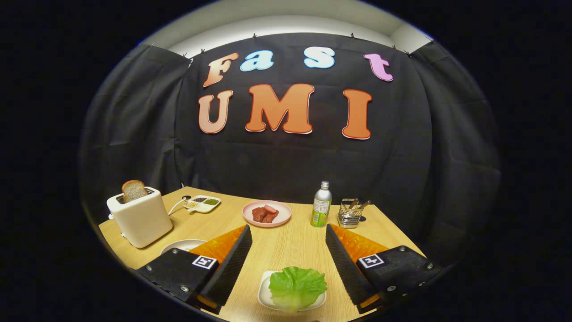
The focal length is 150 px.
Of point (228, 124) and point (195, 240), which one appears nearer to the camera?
point (195, 240)

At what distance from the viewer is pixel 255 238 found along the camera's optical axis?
40.3cm

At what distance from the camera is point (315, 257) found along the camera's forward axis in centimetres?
32.2

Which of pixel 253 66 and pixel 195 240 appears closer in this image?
pixel 195 240

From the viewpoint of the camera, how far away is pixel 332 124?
706 millimetres

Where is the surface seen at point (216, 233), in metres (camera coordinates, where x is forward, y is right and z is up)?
(0.397, -0.247, -0.256)

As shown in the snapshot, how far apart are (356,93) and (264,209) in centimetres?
81.1

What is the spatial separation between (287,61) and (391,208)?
1.221m

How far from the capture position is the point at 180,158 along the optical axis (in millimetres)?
924

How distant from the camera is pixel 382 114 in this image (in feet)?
2.137

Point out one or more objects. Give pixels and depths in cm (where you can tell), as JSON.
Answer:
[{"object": "green label", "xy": [321, 205], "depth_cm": 46.8}, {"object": "pink round plate", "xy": [267, 213], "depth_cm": 54.1}, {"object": "small white rectangular tray", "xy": [264, 293]}, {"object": "white divided dish", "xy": [202, 203], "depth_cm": 57.0}, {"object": "light wooden table", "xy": [290, 250], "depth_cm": 35.4}, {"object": "white round plate", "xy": [181, 246], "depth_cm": 26.1}]

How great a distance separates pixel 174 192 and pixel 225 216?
0.466 metres

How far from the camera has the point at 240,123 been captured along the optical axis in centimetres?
78.8

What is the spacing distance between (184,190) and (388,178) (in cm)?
120.8

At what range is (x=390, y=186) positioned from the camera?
0.700 m

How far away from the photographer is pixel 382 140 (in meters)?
0.677

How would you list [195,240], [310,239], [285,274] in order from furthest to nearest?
[310,239] → [195,240] → [285,274]

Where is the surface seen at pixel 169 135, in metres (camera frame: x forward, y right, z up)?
(0.832, -0.940, 0.278)
